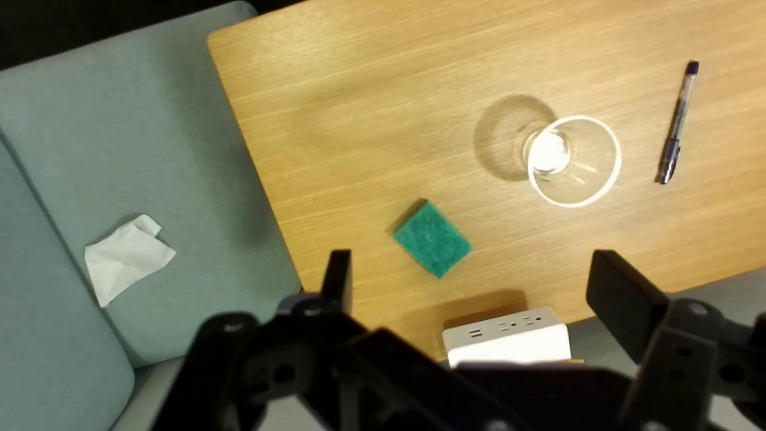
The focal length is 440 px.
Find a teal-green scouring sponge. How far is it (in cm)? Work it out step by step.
Location: (432, 239)
Edge pixels: (404, 213), (456, 264)
Apparent size = √((456 - 404)² + (264 - 213)²) = 73 px
Physical size ≈ 9.1 cm
Distance = focal length × physical size / apparent size = 440 × 9.1 / 73 = 54.8 cm
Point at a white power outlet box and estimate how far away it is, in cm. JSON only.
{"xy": [508, 337], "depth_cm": 51.9}
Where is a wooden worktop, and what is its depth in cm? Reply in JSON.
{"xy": [371, 66], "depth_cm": 48.9}
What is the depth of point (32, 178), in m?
0.757
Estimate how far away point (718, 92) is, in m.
0.516
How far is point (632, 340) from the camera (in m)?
0.132
